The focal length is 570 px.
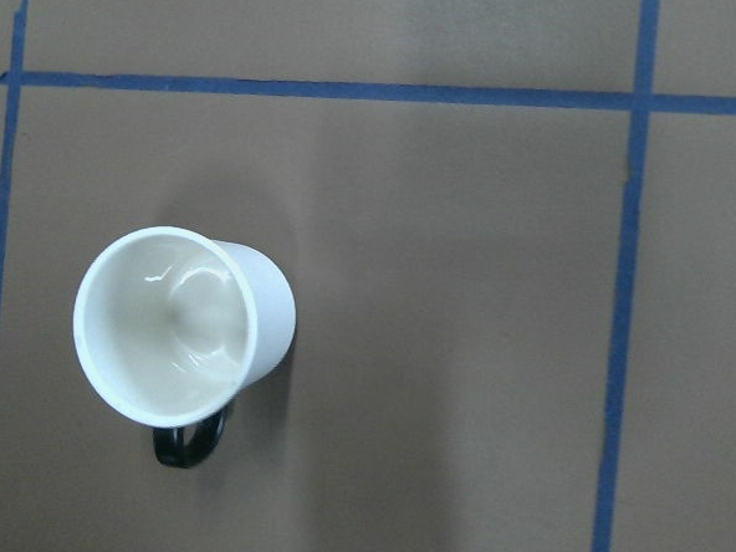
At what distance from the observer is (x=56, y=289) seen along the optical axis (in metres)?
0.38

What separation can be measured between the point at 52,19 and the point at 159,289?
0.20 metres

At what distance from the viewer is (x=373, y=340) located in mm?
350

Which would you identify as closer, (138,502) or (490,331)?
(490,331)

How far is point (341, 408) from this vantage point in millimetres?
354

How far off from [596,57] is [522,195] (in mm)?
88

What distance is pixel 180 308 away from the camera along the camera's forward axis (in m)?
0.36

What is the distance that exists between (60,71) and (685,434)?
449mm

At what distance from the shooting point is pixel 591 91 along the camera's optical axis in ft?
1.08

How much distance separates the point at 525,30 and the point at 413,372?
0.21 metres

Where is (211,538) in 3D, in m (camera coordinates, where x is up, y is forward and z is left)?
(-0.168, 0.367, 0.100)

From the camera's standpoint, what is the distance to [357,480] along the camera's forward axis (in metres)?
0.35

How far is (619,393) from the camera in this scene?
12.96 inches

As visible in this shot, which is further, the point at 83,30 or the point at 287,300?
the point at 83,30

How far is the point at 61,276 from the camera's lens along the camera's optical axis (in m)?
0.38

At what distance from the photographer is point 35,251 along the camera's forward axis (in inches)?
15.17

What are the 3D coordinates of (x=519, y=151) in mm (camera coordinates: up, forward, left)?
(73, 336, -88)

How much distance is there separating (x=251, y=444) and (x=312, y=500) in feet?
0.17

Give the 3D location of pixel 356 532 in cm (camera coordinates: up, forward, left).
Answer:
(-15.7, 35.2, 0.7)

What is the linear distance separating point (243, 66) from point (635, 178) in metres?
0.24
